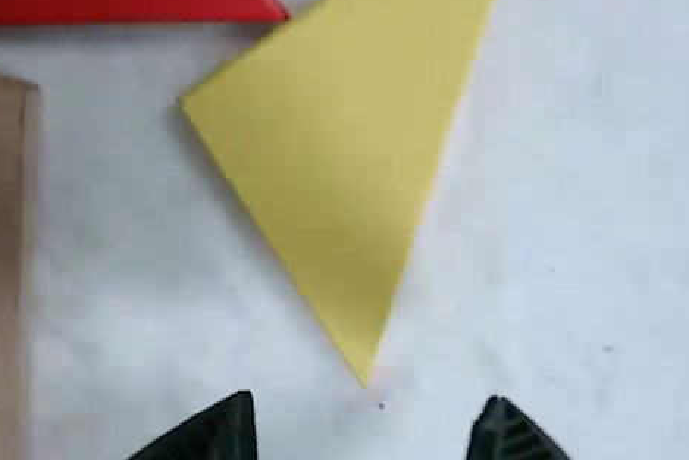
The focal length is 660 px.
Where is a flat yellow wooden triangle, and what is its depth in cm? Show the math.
Pixel: (354, 143)
Endpoints: (185, 94), (436, 177)
Apparent span = √((436 − 185)² + (177 − 94)²) = 264 px
Physical span ≈ 5.0 cm
Depth = focal length × physical span / apparent span = 660 × 5.0 / 264 = 12.5 cm
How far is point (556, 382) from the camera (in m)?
0.15
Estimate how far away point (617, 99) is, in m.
0.12
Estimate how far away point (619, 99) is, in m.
0.12
